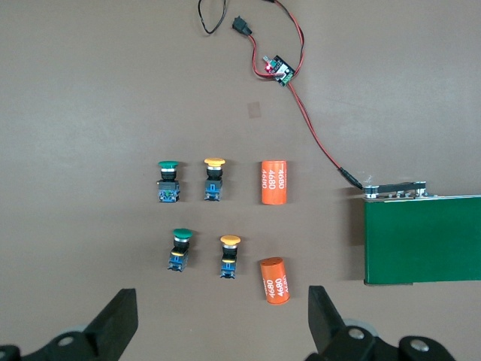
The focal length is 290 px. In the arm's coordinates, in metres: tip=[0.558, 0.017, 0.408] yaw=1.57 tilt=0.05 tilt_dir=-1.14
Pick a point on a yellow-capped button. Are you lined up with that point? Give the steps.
Yellow-capped button: at (229, 240)
Where the gripper would land: (248, 191)
Gap right in the picture ≈ -0.037 m
Gap up in the picture ≈ -0.090 m
Picture right, in the arm's axes = (cos(yaw), sin(yaw)) = (cos(1.57), sin(1.57)) = (0.001, 1.000)
Picture up, in the arm's axes = (-sin(yaw), cos(yaw)) = (-1.000, 0.001)
Move = gap right × picture right + gap up × picture up = -0.037 × (0.001, 1.000) + (-0.090) × (-1.000, 0.001) = (0.090, -0.037) m
Goal = tip + move = (0.558, 0.017) + (0.090, -0.037) = (0.648, -0.020) m
Length of the move = √(0.090² + (-0.037)²) = 0.097 m
Lined up (within 0.02 m)? 0.097 ≥ 0.02, so no
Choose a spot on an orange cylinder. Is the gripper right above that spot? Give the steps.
Orange cylinder: at (273, 268)
Where the gripper would land: (248, 191)
Gap right in the picture ≈ 0.046 m
Gap up in the picture ≈ -0.140 m
Picture right, in the arm's axes = (cos(yaw), sin(yaw)) = (cos(1.57), sin(1.57)) = (0.001, 1.000)
Picture up, in the arm's axes = (-sin(yaw), cos(yaw)) = (-1.000, 0.001)
Move = gap right × picture right + gap up × picture up = 0.046 × (0.001, 1.000) + (-0.140) × (-1.000, 0.001) = (0.140, 0.046) m
Goal = tip + move = (0.558, 0.017) + (0.140, 0.046) = (0.698, 0.063) m
Length of the move = √(0.140² + 0.046²) = 0.147 m
Lined up (within 0.02 m)? 0.147 ≥ 0.02, so no
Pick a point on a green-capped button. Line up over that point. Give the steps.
Green-capped button: at (183, 233)
Where the gripper would land: (248, 191)
Gap right in the picture ≈ -0.128 m
Gap up in the picture ≈ -0.077 m
Picture right, in the arm's axes = (cos(yaw), sin(yaw)) = (cos(1.57), sin(1.57)) = (0.001, 1.000)
Picture up, in the arm's axes = (-sin(yaw), cos(yaw)) = (-1.000, 0.001)
Move = gap right × picture right + gap up × picture up = -0.128 × (0.001, 1.000) + (-0.077) × (-1.000, 0.001) = (0.077, -0.128) m
Goal = tip + move = (0.558, 0.017) + (0.077, -0.128) = (0.635, -0.111) m
Length of the move = √(0.077² + (-0.128)²) = 0.149 m
Already lined up (within 0.02 m)? 0.149 ≥ 0.02, so no
